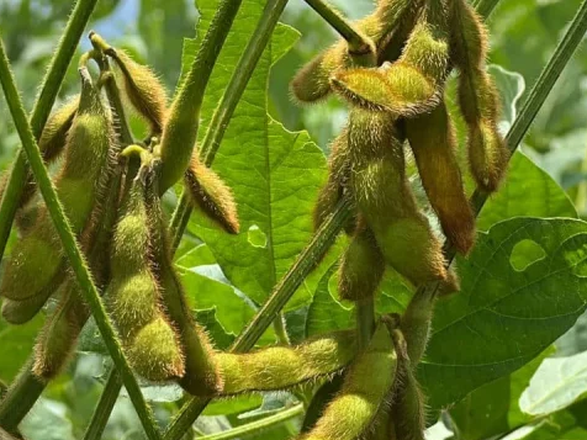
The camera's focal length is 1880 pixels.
Say the depth of the spot at pixel (512, 286). Answer in cm. Leave out the unit.
=> 40.4
Work out how far the green leaf at (511, 303) is from the camera's viewpoint. Answer in cm. Leave out the unit.
=> 40.5
How far back from the lens is the curved stem at (248, 428)? Answer in cm. Leave out the unit.
=> 42.0
Please tell me the depth of the small pod at (78, 208) as seen from the camera. Answer in cm. Leave out the unit.
=> 36.0
Distance between the curved stem at (248, 428) and the green leaf at (511, 303) please
Answer in cm. Leave out the unit.
=> 6.4
Report the depth value at the spot at pixel (75, 154). Answer in cm. Leave out the unit.
=> 36.3
